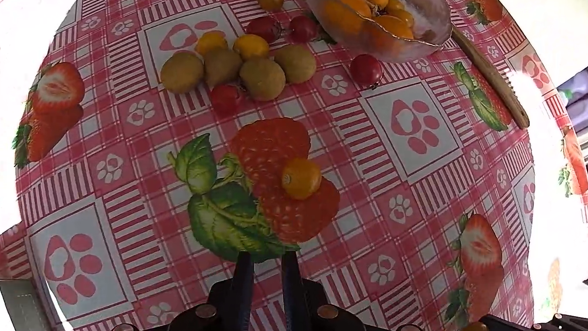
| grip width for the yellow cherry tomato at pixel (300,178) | 0.9 in |
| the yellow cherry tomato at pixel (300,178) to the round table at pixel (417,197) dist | 3.4 in |
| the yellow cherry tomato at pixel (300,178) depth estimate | 5.4 in |
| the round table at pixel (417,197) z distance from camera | 6.3 in |
